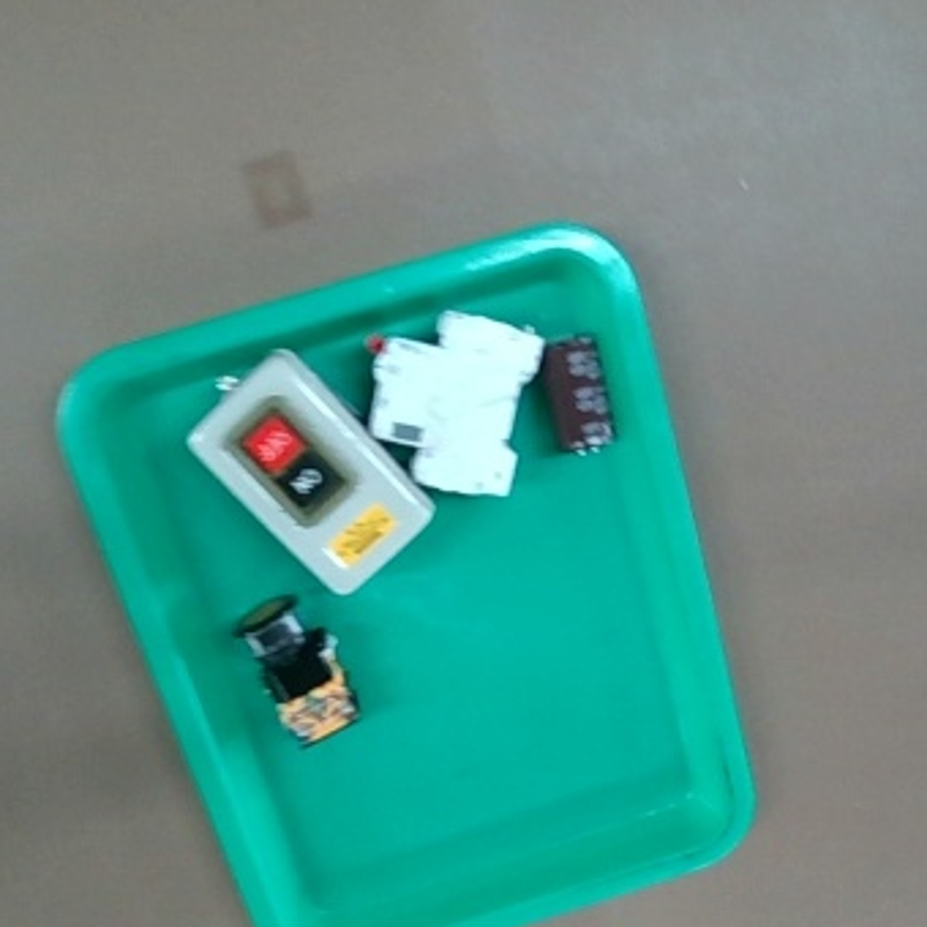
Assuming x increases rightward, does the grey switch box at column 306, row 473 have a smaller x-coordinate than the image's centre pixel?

yes

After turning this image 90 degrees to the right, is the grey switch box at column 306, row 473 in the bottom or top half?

top

